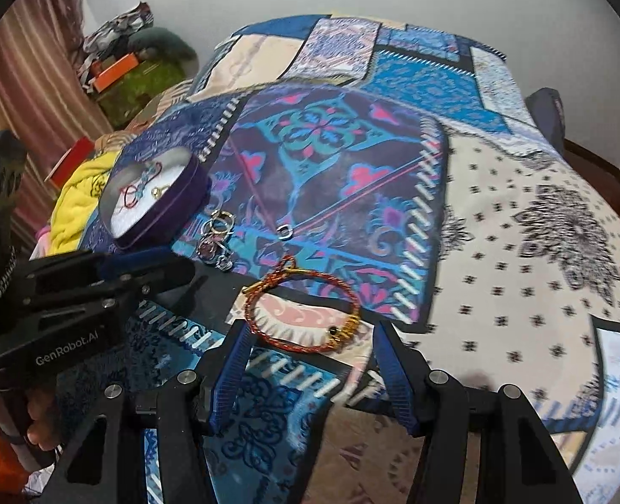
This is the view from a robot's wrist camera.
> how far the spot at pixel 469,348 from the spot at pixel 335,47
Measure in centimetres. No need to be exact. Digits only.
62
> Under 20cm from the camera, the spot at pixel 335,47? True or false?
False.
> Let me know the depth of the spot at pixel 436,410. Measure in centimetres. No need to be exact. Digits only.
6
